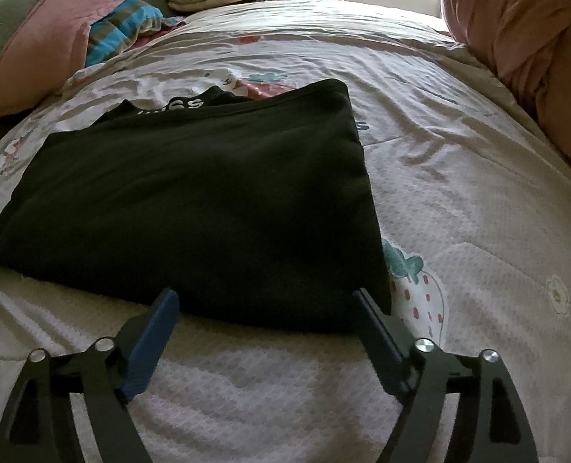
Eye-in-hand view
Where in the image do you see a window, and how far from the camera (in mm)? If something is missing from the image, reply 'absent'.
absent
How much is the distance from point column 366, row 180 to point column 434, row 135 (mm)? Reply in plain English.
Close to 131 millimetres.
Which of these is closer to the viewer: the black garment located at column 203, row 200 or point column 298, row 380? Reply in plain English. If something is missing from the image, reply 'absent'.
Point column 298, row 380.
please estimate depth for the bed sheet located at column 477, row 200
Answer in mm. Reply in plain English. If something is missing from the image, reply 'absent'.
165 millimetres or so.
